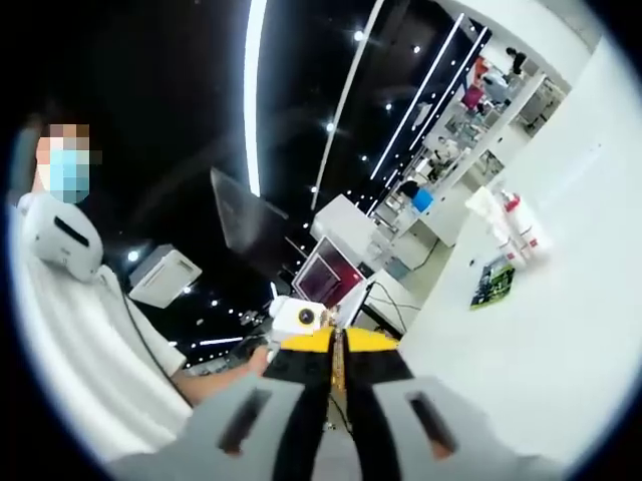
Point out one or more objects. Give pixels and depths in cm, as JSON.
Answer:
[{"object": "bottles", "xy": [516, 224], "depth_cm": 28.0}, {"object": "flat dark printed pack", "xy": [494, 283], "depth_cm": 36.0}]

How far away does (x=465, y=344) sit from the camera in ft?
0.993

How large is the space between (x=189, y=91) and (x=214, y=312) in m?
4.578

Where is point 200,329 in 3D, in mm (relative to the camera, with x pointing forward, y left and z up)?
(4050, 3362, -2336)

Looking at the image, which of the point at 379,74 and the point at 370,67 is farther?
the point at 379,74

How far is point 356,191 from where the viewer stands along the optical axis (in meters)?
5.865

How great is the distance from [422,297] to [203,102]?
11.336 ft

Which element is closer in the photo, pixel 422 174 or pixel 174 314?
pixel 174 314

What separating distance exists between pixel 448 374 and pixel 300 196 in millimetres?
4190

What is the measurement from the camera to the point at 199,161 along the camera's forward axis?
182.5 cm

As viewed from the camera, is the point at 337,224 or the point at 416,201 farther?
the point at 337,224

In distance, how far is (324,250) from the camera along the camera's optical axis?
819mm

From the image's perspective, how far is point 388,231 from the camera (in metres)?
4.317

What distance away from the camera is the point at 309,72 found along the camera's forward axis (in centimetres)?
199.2

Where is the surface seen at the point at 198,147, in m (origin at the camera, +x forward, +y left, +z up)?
(1.697, 1.418, 0.905)

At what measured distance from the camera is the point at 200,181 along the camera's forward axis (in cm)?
201.1

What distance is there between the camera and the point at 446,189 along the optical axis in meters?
2.600

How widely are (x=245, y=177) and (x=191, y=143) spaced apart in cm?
101.3
